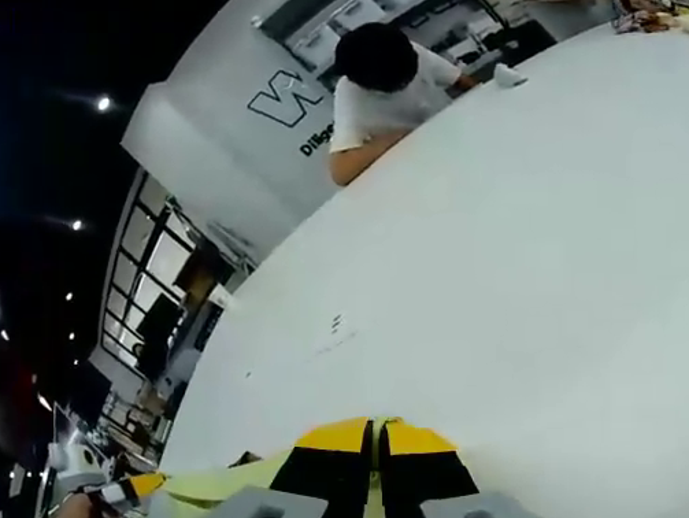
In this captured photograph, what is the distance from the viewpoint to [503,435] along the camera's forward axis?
0.114 meters

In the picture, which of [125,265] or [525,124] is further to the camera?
[125,265]

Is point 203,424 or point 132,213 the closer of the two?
point 203,424

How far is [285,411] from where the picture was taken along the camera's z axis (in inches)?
11.01

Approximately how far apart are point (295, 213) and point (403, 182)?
6.936ft

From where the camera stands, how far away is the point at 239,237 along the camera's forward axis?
2541 mm

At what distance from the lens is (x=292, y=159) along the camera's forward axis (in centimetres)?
243.6

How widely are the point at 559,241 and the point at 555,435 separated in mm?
137

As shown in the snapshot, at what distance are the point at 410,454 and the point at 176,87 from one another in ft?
9.892

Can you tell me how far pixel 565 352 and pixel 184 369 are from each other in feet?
8.390

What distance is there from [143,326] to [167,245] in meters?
1.531

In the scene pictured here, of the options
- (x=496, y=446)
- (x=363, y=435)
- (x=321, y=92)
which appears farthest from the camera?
(x=321, y=92)

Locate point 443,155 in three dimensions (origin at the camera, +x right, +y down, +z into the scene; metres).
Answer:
(0.164, -0.179, 0.452)

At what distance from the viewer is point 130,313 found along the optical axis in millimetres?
4149

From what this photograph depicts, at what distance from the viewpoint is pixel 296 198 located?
2556mm

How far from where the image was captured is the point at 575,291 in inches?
5.34

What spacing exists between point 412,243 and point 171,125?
2.681 meters

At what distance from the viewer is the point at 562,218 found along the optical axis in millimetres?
179

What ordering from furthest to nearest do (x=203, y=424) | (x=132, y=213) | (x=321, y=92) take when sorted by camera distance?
(x=132, y=213) > (x=321, y=92) > (x=203, y=424)

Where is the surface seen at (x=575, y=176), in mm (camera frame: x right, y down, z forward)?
(204, -81, 191)

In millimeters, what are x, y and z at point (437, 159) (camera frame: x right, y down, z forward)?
(157, -174, 461)

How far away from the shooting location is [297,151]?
241.1 cm

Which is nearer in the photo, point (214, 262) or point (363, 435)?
point (363, 435)
